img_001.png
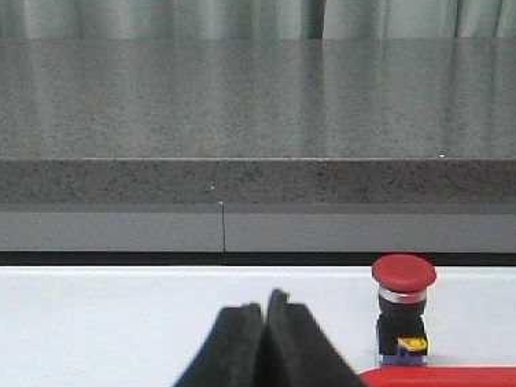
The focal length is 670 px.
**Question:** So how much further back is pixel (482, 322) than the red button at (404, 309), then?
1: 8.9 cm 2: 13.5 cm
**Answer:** 1

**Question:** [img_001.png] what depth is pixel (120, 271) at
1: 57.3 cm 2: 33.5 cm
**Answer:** 1

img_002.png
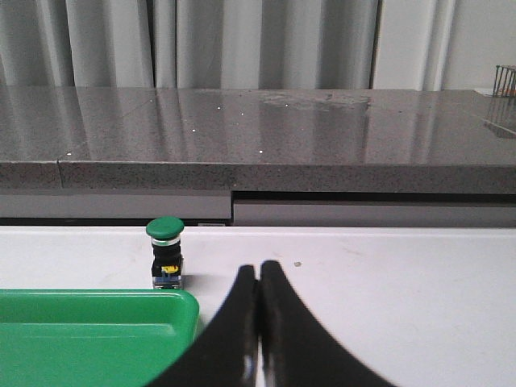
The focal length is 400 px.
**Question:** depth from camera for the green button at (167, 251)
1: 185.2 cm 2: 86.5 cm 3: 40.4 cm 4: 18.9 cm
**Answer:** 3

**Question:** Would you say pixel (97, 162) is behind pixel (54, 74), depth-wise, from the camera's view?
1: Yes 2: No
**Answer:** 2

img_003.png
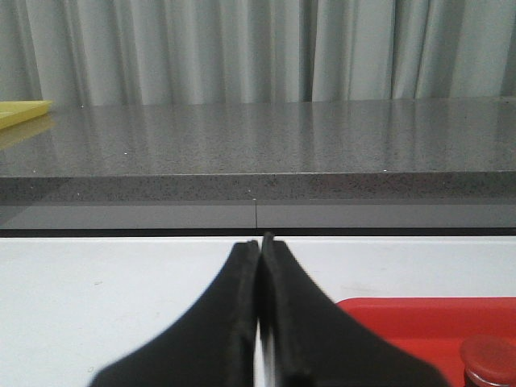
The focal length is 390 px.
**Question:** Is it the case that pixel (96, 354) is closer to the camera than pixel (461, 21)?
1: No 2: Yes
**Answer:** 2

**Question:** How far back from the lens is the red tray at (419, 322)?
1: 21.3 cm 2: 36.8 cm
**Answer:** 2

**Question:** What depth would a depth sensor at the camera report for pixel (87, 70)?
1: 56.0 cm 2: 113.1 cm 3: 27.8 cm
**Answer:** 2

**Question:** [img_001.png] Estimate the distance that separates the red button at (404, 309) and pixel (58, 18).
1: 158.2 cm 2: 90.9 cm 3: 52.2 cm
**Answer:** 2

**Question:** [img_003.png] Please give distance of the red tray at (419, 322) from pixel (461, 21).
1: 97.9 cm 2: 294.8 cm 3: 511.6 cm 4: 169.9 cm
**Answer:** 1

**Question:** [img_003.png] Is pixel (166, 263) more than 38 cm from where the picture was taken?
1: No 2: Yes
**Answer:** 2

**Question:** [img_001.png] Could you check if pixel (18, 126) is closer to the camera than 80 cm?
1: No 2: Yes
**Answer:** 2

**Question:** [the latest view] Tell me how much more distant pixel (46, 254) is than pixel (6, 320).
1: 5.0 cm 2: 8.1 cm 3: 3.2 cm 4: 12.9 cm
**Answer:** 4

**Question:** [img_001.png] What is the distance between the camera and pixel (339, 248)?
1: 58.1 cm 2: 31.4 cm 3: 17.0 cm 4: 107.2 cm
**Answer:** 1

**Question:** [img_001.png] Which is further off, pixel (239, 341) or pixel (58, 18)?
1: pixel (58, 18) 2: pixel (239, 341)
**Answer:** 1

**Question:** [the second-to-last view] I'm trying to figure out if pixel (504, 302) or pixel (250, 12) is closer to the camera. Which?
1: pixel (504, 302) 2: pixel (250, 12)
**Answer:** 1

